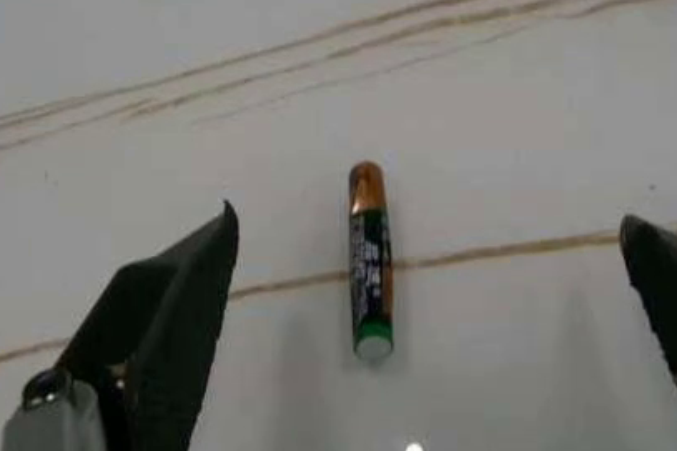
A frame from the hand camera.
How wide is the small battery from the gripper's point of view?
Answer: 1.1 centimetres.
